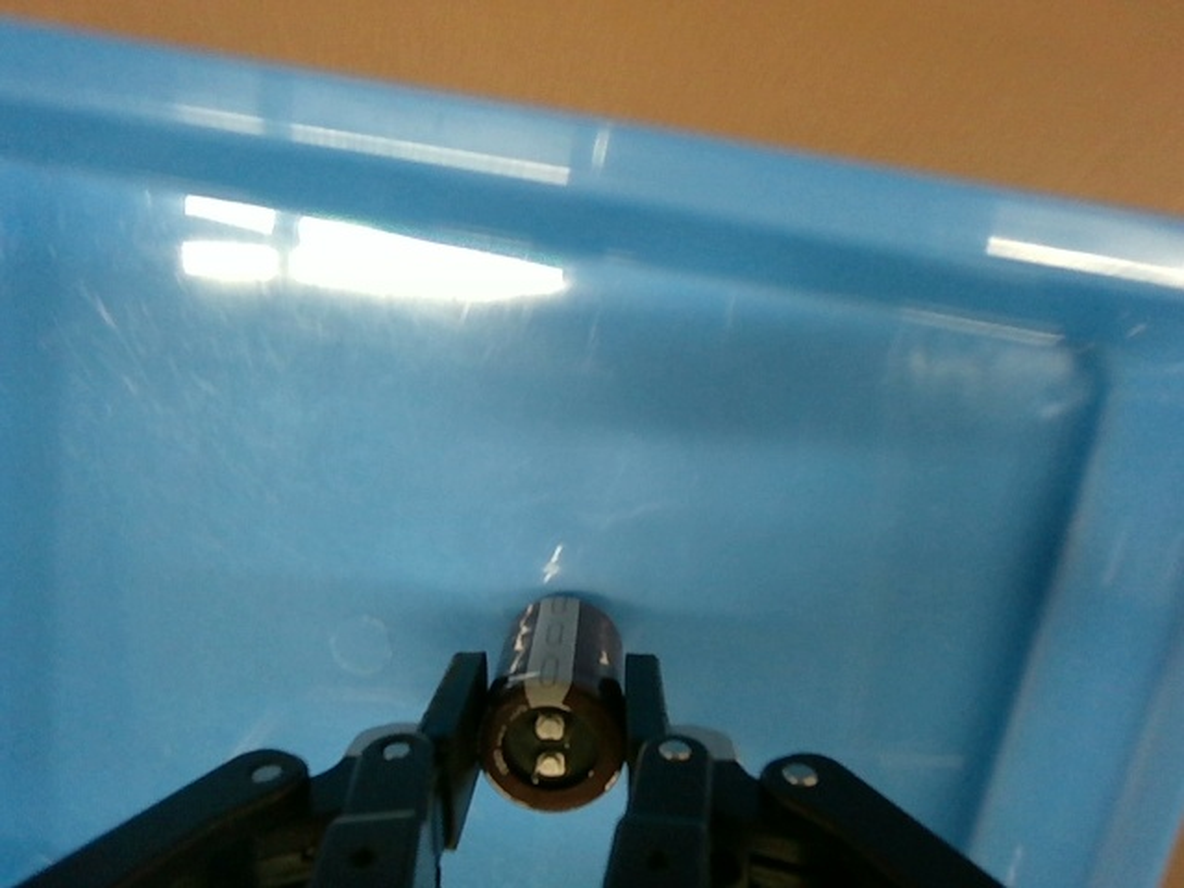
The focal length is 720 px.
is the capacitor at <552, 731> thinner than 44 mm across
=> yes
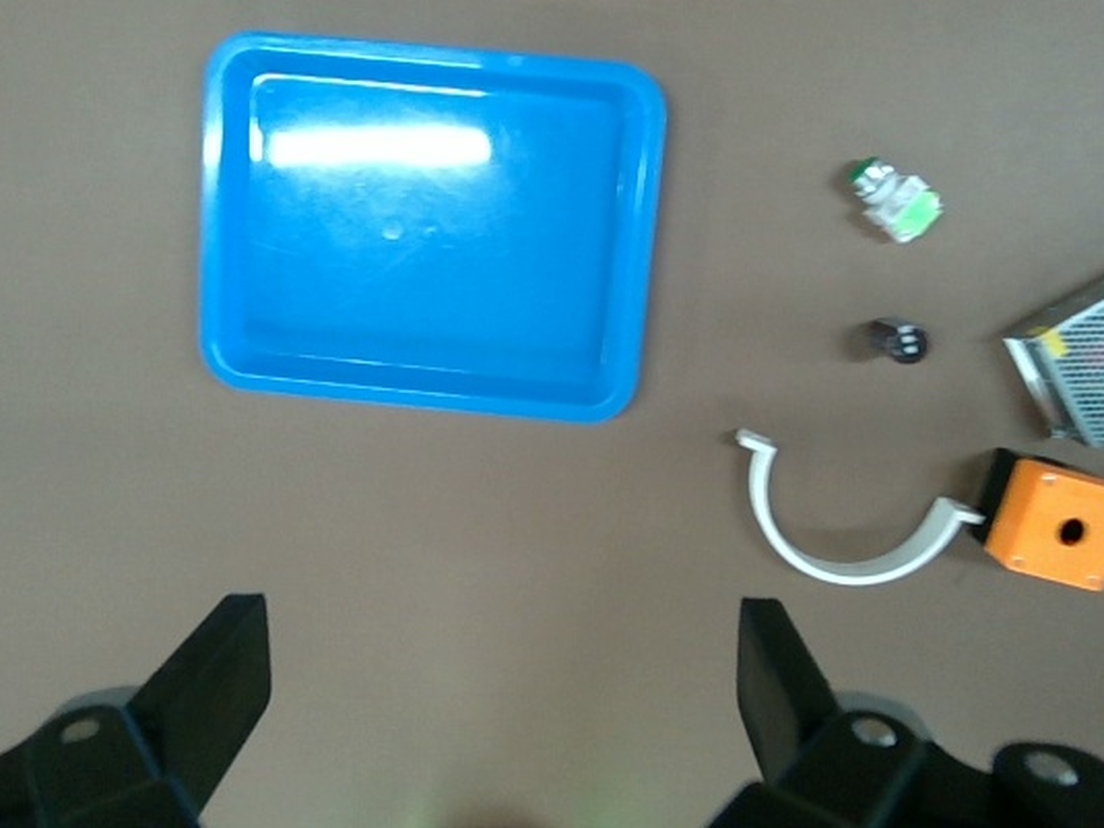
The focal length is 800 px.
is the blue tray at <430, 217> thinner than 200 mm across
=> no
